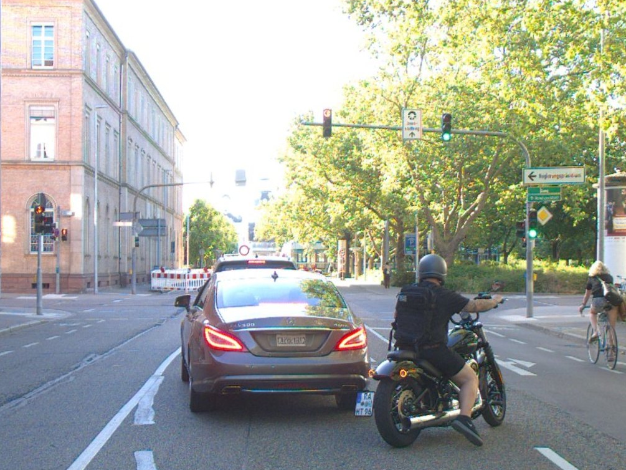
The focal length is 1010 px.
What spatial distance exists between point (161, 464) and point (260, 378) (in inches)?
77.6

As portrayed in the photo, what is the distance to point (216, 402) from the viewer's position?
405 inches

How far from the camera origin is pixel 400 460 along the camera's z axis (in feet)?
25.7

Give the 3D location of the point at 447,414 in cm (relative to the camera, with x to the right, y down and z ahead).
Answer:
(120, 152, 896)

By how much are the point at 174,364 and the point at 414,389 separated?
7.47 meters

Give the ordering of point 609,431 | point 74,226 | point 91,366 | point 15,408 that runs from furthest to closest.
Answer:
point 74,226, point 91,366, point 15,408, point 609,431

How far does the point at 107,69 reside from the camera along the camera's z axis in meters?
56.4

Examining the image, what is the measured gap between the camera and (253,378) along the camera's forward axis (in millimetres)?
9464

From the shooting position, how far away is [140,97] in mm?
67708

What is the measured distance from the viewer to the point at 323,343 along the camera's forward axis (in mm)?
9702

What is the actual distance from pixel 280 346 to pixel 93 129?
43312mm

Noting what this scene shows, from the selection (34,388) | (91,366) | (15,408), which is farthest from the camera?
(91,366)

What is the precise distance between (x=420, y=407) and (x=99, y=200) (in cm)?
4606

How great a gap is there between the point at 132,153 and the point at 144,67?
17.5 ft

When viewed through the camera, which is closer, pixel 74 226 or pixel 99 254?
pixel 74 226

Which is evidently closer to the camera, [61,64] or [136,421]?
[136,421]

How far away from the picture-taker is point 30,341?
2039cm

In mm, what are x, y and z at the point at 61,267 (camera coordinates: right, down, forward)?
(-12008, 1465, 47656)

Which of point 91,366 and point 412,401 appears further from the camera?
point 91,366

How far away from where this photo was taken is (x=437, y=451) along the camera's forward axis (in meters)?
8.35

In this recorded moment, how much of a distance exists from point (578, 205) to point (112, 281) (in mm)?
29098

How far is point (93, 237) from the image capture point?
51.0 meters

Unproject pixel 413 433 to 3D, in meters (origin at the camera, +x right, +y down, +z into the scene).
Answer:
(0.86, 1.62, 8.58)
